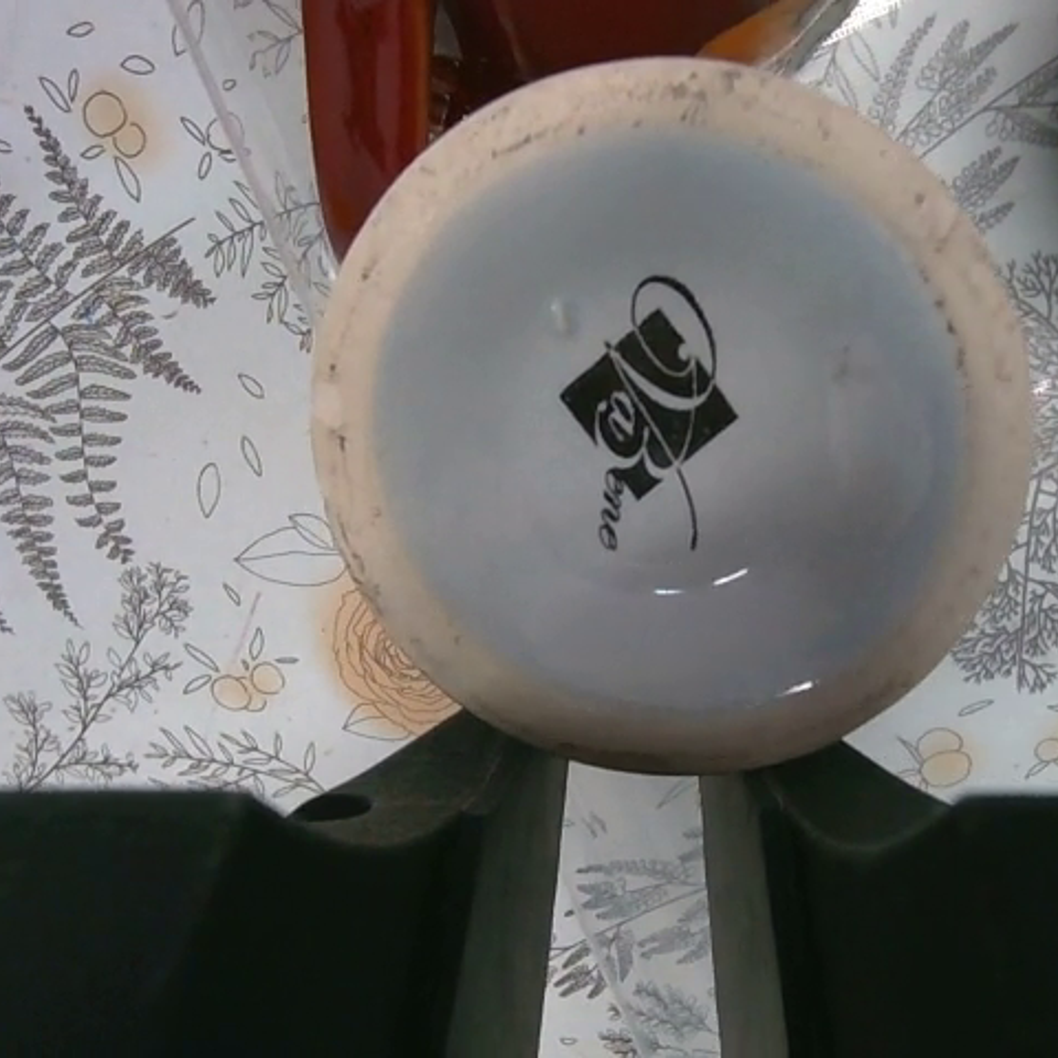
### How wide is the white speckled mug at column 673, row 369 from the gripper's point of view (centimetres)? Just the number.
6.5

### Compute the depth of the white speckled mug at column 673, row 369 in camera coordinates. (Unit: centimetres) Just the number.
8.0

